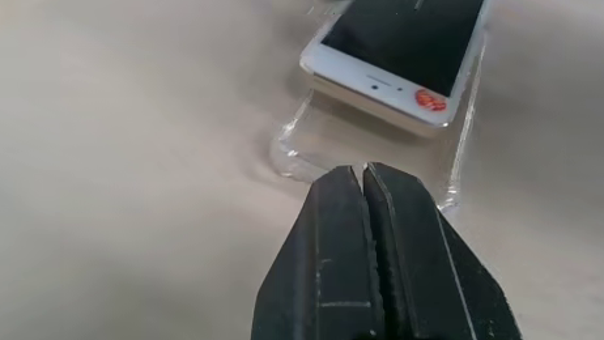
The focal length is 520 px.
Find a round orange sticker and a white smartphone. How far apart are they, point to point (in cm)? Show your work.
Round orange sticker: pixel (425, 98), depth ≈ 18.2 cm
White smartphone: pixel (396, 50), depth ≈ 19.6 cm
Offset in the image plane ≈ 2.2 cm
Depth offset = 19.6 - 18.2 = 1.4 cm
Total distance = sqrt(offset in the image plane^2 + depth offset^2) = sqrt(2.2^2 + 1.4^2) = 2.6 cm
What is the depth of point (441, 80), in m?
0.190
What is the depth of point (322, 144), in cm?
17.8
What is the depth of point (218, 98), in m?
0.181
